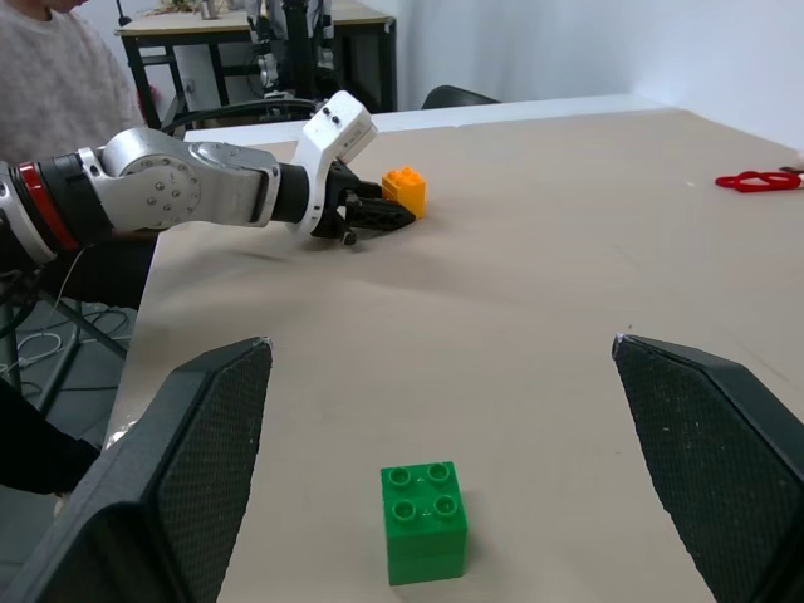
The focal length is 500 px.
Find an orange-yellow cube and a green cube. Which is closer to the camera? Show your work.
Orange-yellow cube: at (405, 191), depth ≈ 46.1 cm
Green cube: at (425, 519), depth ≈ 18.5 cm
Compare the depths: 18.5 < 46.1
Closer: green cube
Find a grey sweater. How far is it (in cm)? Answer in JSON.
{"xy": [49, 88], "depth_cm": 92.4}
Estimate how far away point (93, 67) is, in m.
1.012
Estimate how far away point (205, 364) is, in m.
0.077
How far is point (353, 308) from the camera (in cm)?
35.9
